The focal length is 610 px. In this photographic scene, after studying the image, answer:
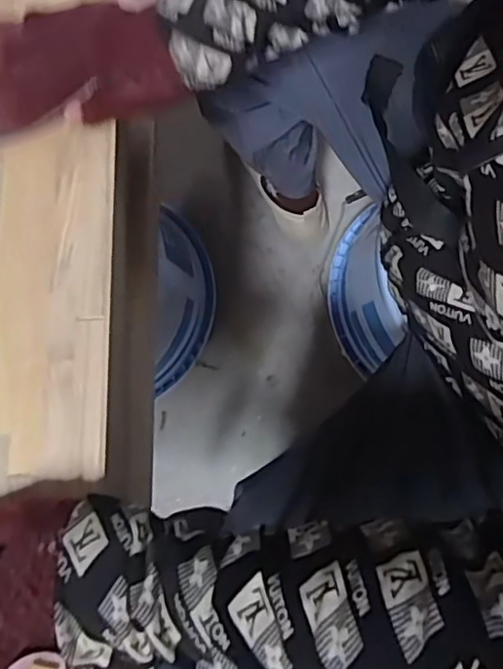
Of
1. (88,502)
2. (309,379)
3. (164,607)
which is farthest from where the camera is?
(309,379)

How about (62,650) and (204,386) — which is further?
(204,386)

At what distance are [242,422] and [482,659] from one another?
26.72 inches

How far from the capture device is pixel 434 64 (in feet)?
1.298

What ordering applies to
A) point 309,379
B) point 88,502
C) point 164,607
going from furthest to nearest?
point 309,379 > point 88,502 > point 164,607

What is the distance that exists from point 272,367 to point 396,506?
45.9 centimetres

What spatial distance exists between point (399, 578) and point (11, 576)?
0.661ft

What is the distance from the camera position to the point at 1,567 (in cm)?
35.7

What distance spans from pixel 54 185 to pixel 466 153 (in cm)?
29.3

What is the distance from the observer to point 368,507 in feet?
1.450

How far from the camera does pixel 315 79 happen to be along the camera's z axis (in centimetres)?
49.7

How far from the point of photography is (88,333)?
1.345 feet

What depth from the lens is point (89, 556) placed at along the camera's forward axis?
1.167 feet

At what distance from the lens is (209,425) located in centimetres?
91.3

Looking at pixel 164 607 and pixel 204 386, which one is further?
pixel 204 386

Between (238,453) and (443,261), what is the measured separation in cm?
57.8

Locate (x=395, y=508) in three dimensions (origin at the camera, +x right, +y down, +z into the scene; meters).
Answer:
(0.097, 0.110, 0.437)

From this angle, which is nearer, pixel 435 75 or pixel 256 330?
pixel 435 75

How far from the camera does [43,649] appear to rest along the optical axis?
14.01 inches

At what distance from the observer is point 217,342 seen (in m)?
0.904

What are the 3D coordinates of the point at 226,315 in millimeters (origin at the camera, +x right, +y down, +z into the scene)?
(-35, -35, 905)

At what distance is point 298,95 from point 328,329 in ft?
1.410

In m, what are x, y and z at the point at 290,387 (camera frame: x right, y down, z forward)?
(0.055, 0.064, 0.885)
